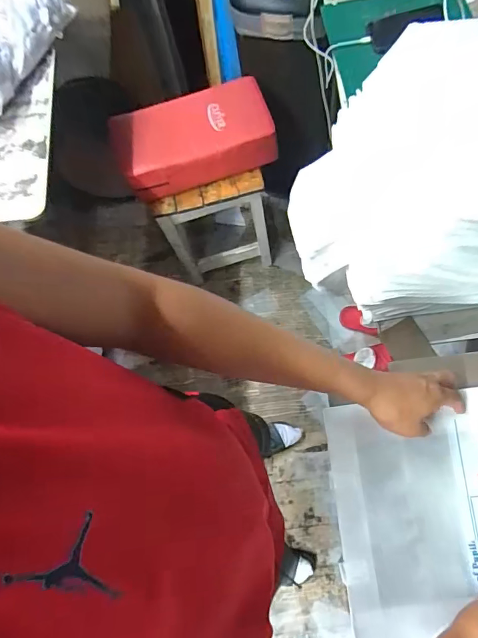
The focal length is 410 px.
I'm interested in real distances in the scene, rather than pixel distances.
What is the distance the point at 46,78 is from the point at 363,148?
66.4 cm

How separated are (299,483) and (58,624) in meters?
1.217

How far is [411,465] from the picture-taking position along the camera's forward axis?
0.474m

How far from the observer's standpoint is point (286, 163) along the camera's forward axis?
1.285 m

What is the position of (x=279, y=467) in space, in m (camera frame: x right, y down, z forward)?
(0.148, 0.510, 1.313)

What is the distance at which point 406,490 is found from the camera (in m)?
0.466

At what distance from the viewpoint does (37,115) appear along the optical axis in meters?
0.915

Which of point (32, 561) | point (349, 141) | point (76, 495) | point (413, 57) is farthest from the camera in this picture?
point (349, 141)

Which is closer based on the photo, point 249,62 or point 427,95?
point 427,95

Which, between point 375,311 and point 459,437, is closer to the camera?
point 459,437

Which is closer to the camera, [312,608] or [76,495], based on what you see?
[76,495]

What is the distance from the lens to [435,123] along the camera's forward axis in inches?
21.99

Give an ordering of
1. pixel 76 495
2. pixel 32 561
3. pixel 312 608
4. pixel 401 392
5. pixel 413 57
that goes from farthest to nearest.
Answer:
pixel 312 608 → pixel 413 57 → pixel 401 392 → pixel 76 495 → pixel 32 561

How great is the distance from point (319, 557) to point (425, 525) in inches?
36.21

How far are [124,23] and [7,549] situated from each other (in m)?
1.539

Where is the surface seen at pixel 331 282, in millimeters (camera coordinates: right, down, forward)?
(175, -58, 730)

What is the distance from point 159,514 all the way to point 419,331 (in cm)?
55.9

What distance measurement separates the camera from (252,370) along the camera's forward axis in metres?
0.428

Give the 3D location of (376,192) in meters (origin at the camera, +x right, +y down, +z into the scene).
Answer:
(0.221, -0.189, 0.639)

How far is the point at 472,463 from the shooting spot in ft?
1.510

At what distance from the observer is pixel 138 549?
233mm

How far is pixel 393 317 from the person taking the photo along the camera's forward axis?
663 mm

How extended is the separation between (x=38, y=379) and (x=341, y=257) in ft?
1.661
